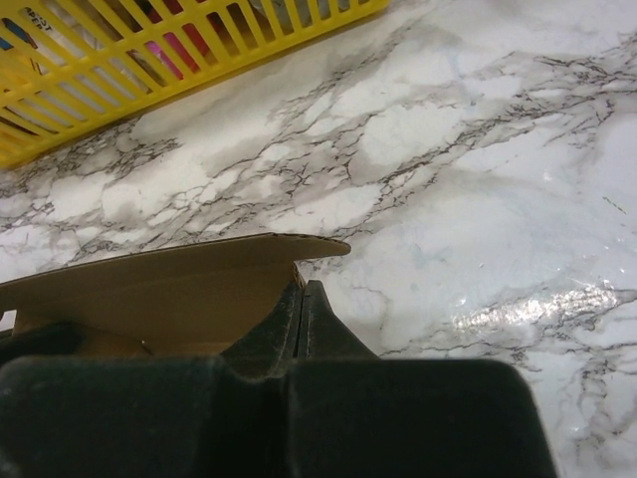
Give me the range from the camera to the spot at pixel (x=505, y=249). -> It's roughly 213 millimeters from the lens.
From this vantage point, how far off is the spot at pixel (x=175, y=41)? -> It's about 266 millimeters away.
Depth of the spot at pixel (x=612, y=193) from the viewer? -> 207 millimeters.
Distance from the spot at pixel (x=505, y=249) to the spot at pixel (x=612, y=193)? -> It's about 64 millimeters.
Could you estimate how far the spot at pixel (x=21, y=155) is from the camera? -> Somewhere near 330 millimeters.
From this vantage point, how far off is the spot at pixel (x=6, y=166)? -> I'd estimate 354 millimeters.
